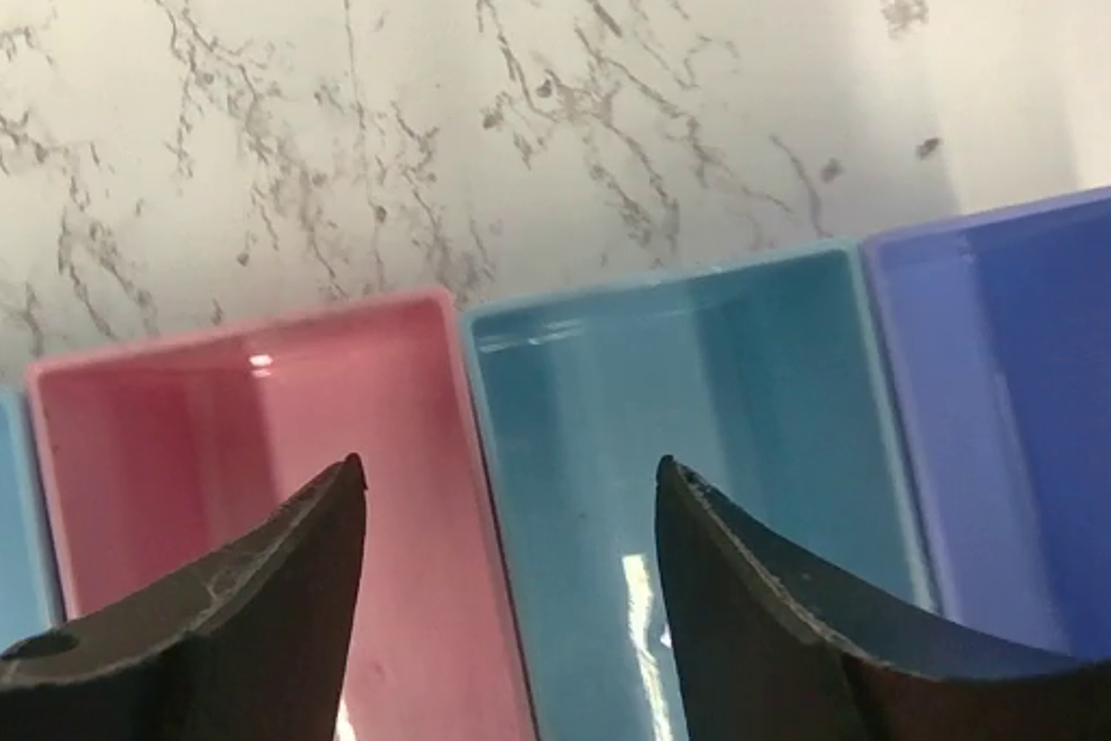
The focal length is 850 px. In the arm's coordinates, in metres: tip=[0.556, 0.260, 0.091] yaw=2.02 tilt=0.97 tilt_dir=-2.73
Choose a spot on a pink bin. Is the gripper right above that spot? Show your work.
Pink bin: pixel (172, 443)
Spot straight below the gripper: (497, 472)
Gap right in the image ≈ -0.076 m
Gap up in the image ≈ 0.008 m
Image right, in the arm's axes = (cos(yaw), sin(yaw)) = (cos(2.02), sin(2.02)) = (-0.434, 0.901)
Image up, in the arm's axes = (-sin(yaw), cos(yaw)) = (-0.901, -0.434)
Move = gap right × image right + gap up × image up = -0.076 × (-0.434, 0.901) + 0.008 × (-0.901, -0.434) = (0.026, -0.072) m
Target = tip + move = (0.556, 0.260) + (0.026, -0.072) = (0.582, 0.188) m
Distance to move = √(0.026² + (-0.072)²) = 0.077 m
Lined up (within 0.02 m)? 0.077 ≥ 0.02, so no
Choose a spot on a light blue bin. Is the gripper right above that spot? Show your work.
Light blue bin: pixel (741, 371)
Spot straight below the gripper: (497, 472)
Gap right in the image ≈ 0.064 m
Gap up in the image ≈ 0.026 m
Image right, in the arm's axes = (cos(yaw), sin(yaw)) = (cos(2.02), sin(2.02)) = (-0.434, 0.901)
Image up, in the arm's axes = (-sin(yaw), cos(yaw)) = (-0.901, -0.434)
Move = gap right × image right + gap up × image up = 0.064 × (-0.434, 0.901) + 0.026 × (-0.901, -0.434) = (-0.051, 0.046) m
Target = tip + move = (0.556, 0.260) + (-0.051, 0.046) = (0.505, 0.306) m
Distance to move = √((-0.051)² + 0.046²) = 0.069 m
Lined up (within 0.02 m)? 0.069 ≥ 0.02, so no
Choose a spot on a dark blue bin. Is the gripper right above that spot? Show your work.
Dark blue bin: pixel (1049, 328)
Spot straight below the gripper: (497, 472)
Gap right in the image ≈ 0.134 m
Gap up in the image ≈ 0.034 m
Image right, in the arm's axes = (cos(yaw), sin(yaw)) = (cos(2.02), sin(2.02)) = (-0.434, 0.901)
Image up, in the arm's axes = (-sin(yaw), cos(yaw)) = (-0.901, -0.434)
Move = gap right × image right + gap up × image up = 0.134 × (-0.434, 0.901) + 0.034 × (-0.901, -0.434) = (-0.089, 0.106) m
Target = tip + move = (0.556, 0.260) + (-0.089, 0.106) = (0.467, 0.366) m
Distance to move = √((-0.089)² + 0.106²) = 0.138 m
Lined up (within 0.02 m)? 0.138 ≥ 0.02, so no
